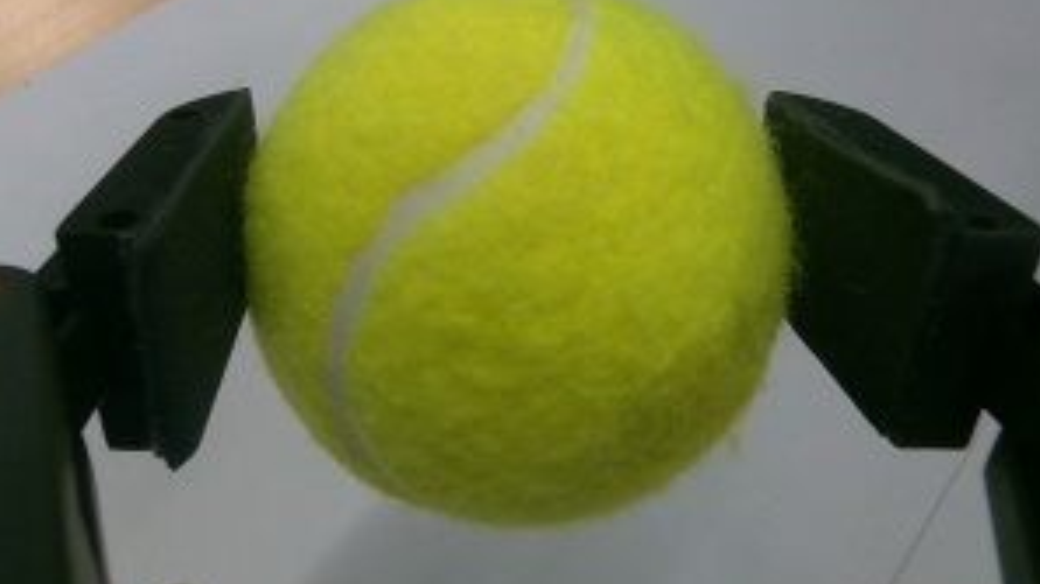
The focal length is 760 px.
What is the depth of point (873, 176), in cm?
8.6
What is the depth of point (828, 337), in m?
0.095
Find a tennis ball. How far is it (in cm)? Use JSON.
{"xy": [516, 215], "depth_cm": 7.6}
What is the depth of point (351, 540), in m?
0.192
